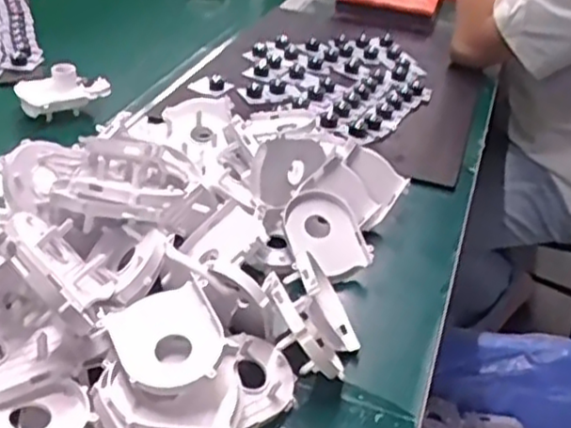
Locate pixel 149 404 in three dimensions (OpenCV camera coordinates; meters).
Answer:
(-0.083, 0.116, 0.425)

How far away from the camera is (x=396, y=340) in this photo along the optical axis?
55.3 centimetres

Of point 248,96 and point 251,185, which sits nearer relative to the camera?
point 251,185

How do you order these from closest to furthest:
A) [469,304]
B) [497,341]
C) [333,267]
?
[333,267]
[497,341]
[469,304]

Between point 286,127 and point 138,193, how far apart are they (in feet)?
0.941

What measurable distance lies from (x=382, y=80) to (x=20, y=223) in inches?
22.58

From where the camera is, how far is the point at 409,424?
0.488m

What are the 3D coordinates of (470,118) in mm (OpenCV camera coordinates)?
(232, -119, 898)

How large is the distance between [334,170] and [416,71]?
37.9 cm

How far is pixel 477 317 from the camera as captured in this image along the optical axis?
1197 mm

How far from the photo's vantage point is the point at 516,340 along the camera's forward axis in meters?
0.781

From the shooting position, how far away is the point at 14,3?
1.011 m

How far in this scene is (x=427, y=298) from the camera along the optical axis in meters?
0.607

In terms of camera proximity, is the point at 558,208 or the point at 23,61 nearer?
the point at 23,61

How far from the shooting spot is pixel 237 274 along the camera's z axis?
1.595 ft

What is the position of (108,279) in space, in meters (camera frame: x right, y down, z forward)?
(-0.126, 0.047, 0.502)

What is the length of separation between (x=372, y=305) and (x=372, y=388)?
0.096 meters

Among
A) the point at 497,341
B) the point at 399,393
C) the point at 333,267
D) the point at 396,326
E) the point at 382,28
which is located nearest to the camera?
the point at 399,393

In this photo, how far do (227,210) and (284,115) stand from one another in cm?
24.8

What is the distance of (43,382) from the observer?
42.1 centimetres

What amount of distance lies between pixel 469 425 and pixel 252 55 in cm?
54.0

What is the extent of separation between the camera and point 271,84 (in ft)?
2.900
